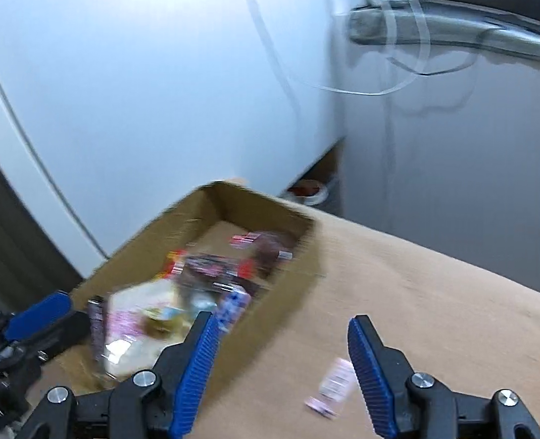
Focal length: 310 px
the loose pink packet at x=332, y=389 vs pixel x=201, y=348, which is further away
the loose pink packet at x=332, y=389
pixel x=518, y=119 vs pixel x=273, y=255, which is further away
pixel x=518, y=119
pixel x=135, y=403 vs the tan worktop at x=476, y=351, which is further away
the tan worktop at x=476, y=351
pixel x=163, y=36 vs pixel x=325, y=119, which is further away
pixel x=325, y=119
Give me the range from the camera to pixel x=100, y=133.
308 millimeters
